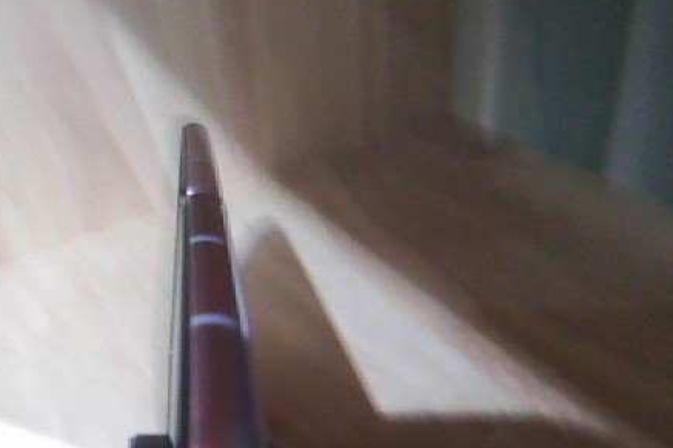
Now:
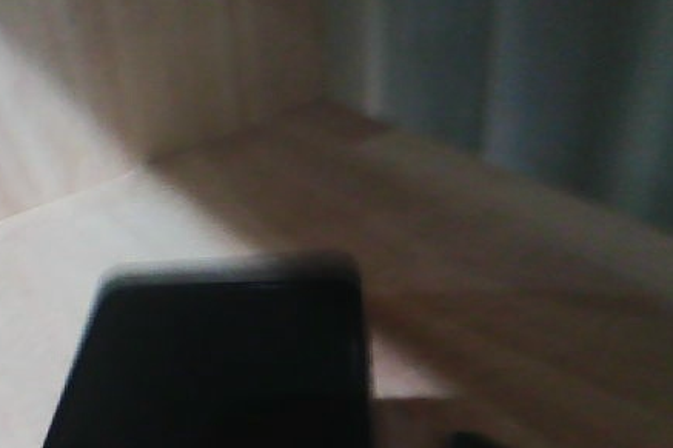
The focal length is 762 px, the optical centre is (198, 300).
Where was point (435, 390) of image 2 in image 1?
[571, 412]
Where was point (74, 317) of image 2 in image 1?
hidden
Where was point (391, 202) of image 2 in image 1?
[519, 222]
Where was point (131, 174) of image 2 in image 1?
[256, 181]
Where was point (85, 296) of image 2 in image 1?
hidden
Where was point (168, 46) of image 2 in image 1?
[301, 61]
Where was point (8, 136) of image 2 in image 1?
[148, 142]
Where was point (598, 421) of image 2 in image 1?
out of view
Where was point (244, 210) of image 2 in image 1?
[369, 222]
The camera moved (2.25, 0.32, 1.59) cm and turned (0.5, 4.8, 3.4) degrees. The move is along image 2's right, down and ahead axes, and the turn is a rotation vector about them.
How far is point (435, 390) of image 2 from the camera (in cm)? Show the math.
In image 1: (571, 412)
Lens distortion: small
Without the rotation = (571, 412) rotated by (-0.5, -4.8, -3.4) degrees = (501, 395)
Parallax in x = 501 - 435 = 66 px
Pixels from centre = 501 - 198 = 303 px
Depth = (focal length * move right - pixels from centre * move ahead) / parallax = (762 * 2.25 - 303 * 1.59) / 66 = (1714.5 - 481.77) / 66 = 1232.73 / 66 = 18.7 cm
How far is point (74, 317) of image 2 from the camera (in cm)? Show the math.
In image 1: hidden, so can't triangulate
Depth by eye ≈ 24.3 cm
